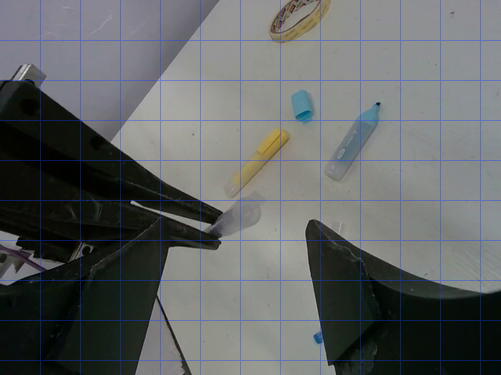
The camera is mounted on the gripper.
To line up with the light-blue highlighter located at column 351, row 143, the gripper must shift right.
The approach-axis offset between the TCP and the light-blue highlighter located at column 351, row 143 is 0.18 m.
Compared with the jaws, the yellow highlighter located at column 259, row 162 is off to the right.
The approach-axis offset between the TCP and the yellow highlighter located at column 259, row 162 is 0.22 m.
